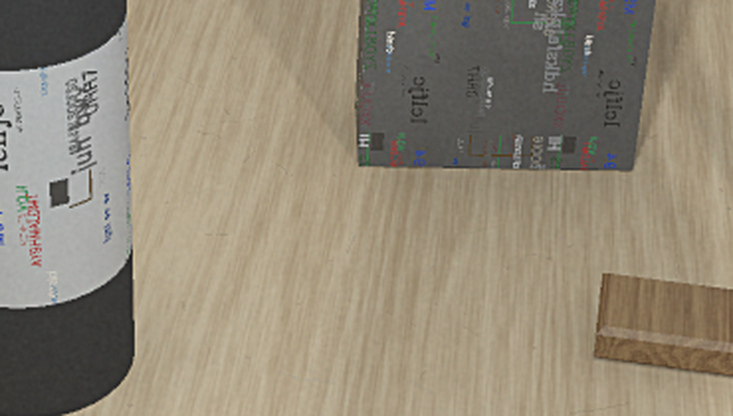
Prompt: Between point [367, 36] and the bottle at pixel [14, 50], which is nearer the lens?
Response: The bottle at pixel [14, 50]

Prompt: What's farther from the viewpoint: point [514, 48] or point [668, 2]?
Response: Point [668, 2]

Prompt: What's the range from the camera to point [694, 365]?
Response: 0.602 meters

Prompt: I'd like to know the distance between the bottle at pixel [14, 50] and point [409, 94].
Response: 0.193 meters

